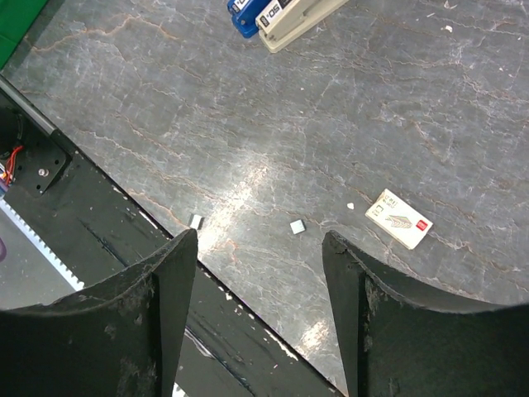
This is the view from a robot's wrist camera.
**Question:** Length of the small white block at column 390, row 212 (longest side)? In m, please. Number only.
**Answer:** 0.053

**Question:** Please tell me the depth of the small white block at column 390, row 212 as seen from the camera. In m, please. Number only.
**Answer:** 0.305

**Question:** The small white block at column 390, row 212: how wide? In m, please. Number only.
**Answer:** 0.032

